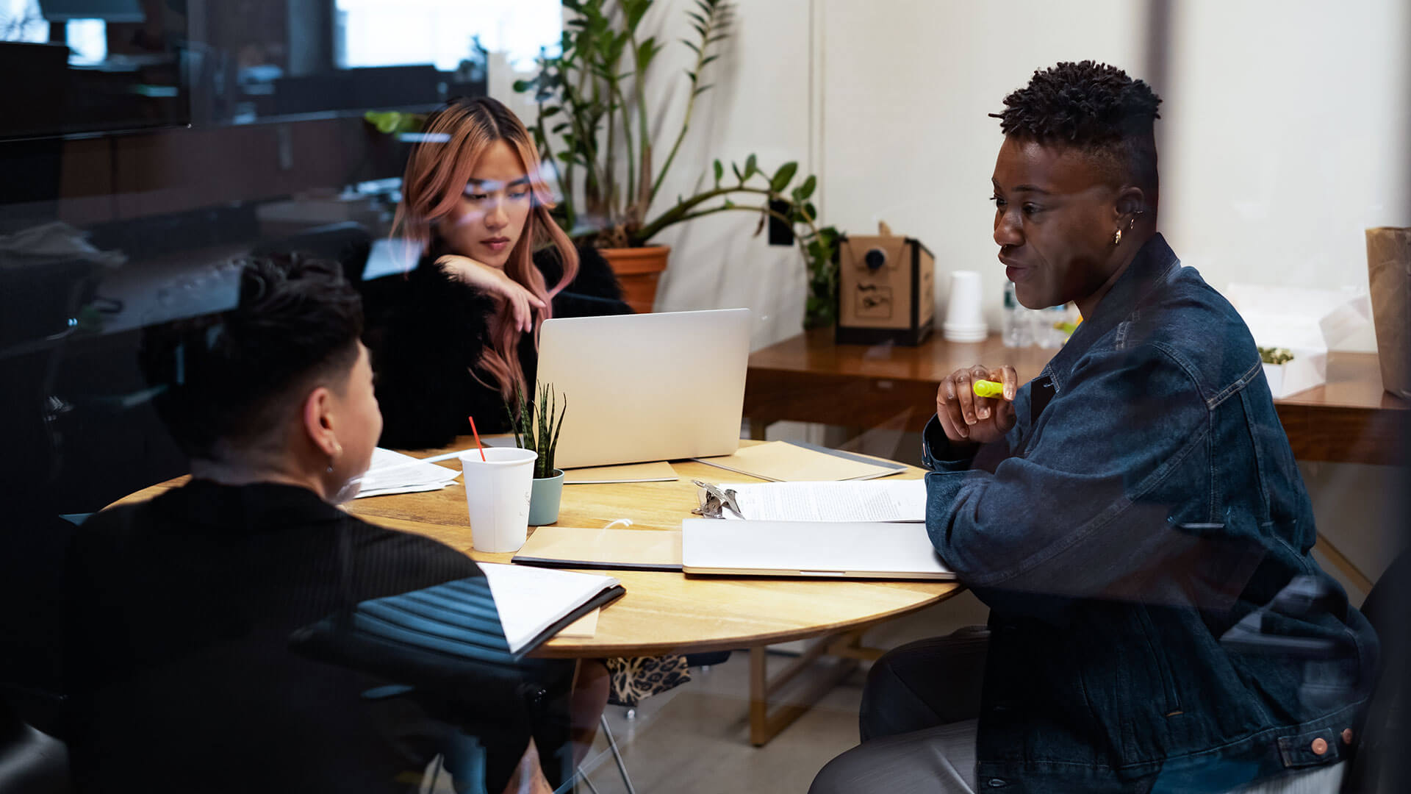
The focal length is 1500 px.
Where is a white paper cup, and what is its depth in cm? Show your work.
Location: (498, 496)
Endpoints: (497, 553), (500, 447)
Size in pixels = √((500 − 497)² + (553 − 447)²) = 106 px
Physical size ≈ 13.5 cm
Distance = focal length × physical size / size in pixels = 1500 × 13.5 / 106 = 191.0 cm
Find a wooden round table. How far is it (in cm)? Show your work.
Location: (679, 595)
Endpoints: (126, 499), (950, 595)
Size in pixels = √((950 − 126)² + (595 − 499)²) = 830 px
Physical size ≈ 100.3 cm
Distance = focal length × physical size / size in pixels = 1500 × 100.3 / 830 = 181.3 cm
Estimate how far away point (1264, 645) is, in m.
1.875
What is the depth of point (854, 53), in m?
2.704
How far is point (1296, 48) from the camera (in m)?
1.995
